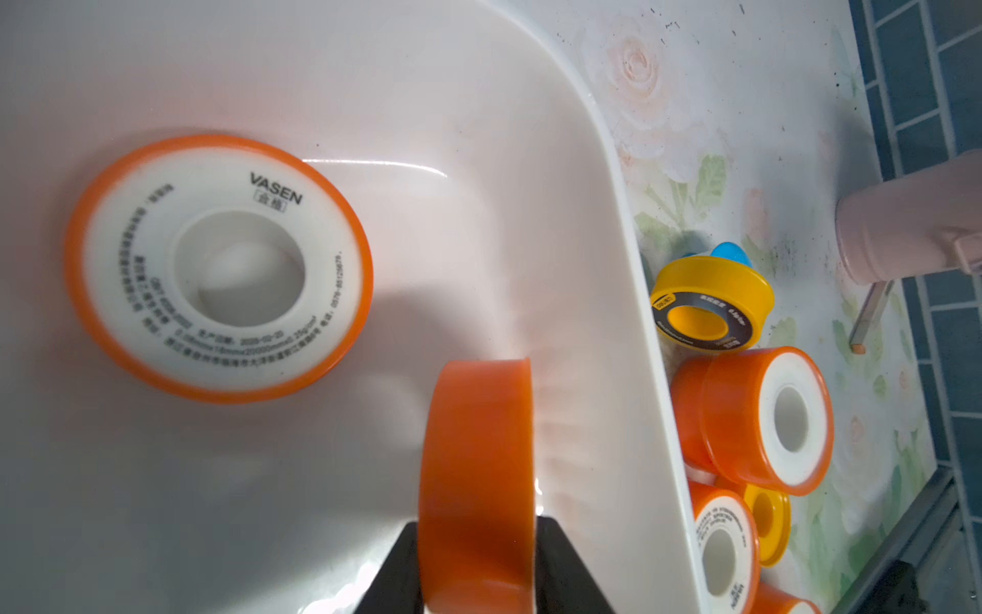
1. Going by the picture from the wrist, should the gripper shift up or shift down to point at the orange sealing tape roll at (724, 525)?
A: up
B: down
B
